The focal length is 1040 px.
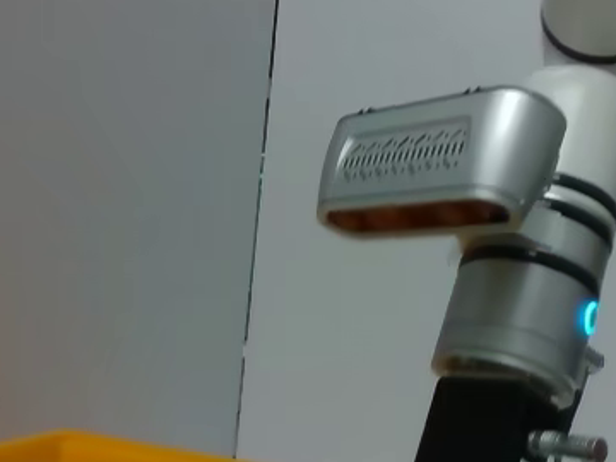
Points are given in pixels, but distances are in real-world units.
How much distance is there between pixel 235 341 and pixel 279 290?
62 millimetres

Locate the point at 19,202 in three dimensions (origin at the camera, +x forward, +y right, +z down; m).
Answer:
(0.647, -0.179, -0.018)

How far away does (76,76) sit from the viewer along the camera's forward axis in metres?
0.694

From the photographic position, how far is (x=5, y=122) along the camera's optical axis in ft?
2.072

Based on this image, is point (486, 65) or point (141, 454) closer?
point (141, 454)

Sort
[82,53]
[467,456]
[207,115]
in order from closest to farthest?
[467,456], [82,53], [207,115]

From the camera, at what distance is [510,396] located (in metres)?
0.397

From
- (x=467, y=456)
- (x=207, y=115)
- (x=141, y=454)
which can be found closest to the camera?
(x=467, y=456)

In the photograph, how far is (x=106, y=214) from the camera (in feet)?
2.408

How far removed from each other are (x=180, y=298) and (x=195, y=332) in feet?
0.138

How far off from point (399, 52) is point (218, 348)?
30.3cm

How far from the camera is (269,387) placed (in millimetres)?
940

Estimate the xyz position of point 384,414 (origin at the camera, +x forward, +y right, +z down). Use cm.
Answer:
(90.6, 6.7, 16.1)

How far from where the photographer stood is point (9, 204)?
63.8cm

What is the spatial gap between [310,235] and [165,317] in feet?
0.591

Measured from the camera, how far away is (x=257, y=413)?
942 millimetres

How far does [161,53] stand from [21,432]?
301mm

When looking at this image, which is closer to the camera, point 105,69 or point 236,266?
point 105,69

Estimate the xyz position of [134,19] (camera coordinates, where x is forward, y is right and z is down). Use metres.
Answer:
(0.753, -0.124, -0.151)

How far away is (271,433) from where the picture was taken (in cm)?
93.7

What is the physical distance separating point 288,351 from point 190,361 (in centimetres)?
11.3

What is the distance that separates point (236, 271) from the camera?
92.4 centimetres

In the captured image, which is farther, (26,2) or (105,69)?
(105,69)
